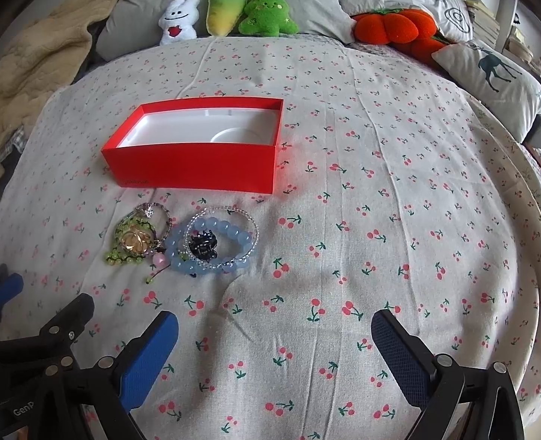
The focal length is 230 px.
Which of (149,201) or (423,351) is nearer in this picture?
(423,351)

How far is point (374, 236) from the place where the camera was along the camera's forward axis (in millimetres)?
191

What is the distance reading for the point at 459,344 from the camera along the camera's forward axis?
0.420ft

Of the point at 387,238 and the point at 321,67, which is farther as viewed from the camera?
the point at 321,67

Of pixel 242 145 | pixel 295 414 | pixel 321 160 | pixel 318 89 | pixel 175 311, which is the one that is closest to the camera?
pixel 295 414

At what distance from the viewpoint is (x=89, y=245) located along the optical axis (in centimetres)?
18.3

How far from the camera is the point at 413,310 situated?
0.15 meters

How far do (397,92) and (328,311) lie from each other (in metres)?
0.43

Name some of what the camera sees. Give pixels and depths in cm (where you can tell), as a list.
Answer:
- box (196, 158): 18.9 cm
- blue bead bracelet (215, 247)

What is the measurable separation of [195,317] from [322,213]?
0.452 feet

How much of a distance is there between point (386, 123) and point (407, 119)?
63 mm

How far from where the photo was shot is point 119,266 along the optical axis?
173 mm

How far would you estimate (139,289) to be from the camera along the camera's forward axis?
0.531 feet

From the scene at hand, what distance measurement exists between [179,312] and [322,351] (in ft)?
0.35

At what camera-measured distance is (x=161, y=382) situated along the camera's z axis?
11.7cm

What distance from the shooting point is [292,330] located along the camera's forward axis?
0.462 feet

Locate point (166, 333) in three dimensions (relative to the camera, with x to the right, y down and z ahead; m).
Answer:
(-0.047, 0.049, 0.086)

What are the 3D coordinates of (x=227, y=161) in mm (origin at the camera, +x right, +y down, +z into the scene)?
(-36, -50, 190)
